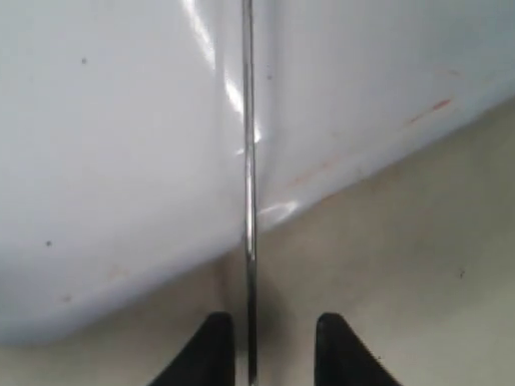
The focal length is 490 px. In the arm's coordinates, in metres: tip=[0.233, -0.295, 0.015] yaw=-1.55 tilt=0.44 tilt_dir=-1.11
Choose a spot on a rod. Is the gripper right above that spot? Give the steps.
Rod: at (255, 314)
Going straight down, the gripper lands at: (257, 327)
Error right in the image ≈ 0.000 m
Error up in the image ≈ 0.003 m
Image right, in the arm's axes = (cos(yaw), sin(yaw)) = (cos(-1.55), sin(-1.55)) = (0.021, -1.000)
Image up, in the arm's axes = (-sin(yaw), cos(yaw)) = (1.000, 0.021)
Move = error right × image right + error up × image up = 0.000 × (0.021, -1.000) + 0.003 × (1.000, 0.021) = (0.003, 0.000) m
Goal = tip + move = (0.233, -0.295) + (0.003, 0.000) = (0.236, -0.295) m
Length of the move = √(0.003² + 0.000²) = 0.003 m
Lined up (within 0.02 m)? 0.003 < 0.02, so yes
